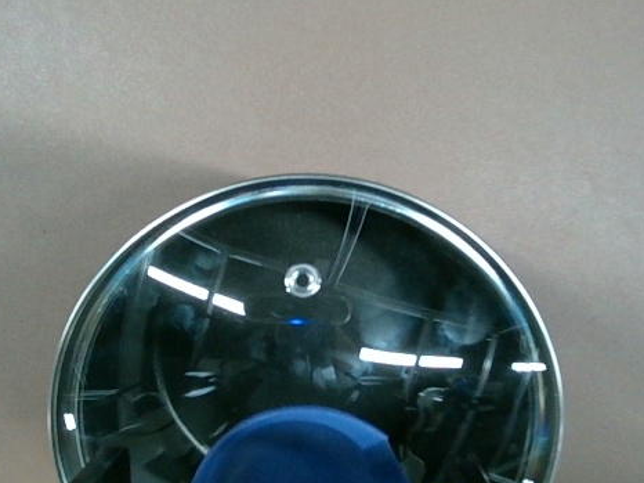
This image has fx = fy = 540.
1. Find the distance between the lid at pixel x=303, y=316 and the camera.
7.9 inches
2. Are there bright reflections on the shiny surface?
Yes, several white ones.
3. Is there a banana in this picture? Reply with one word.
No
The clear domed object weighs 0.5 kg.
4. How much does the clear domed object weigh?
The clear domed object weighs 0.5 kg.
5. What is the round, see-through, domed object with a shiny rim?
A clear lid.
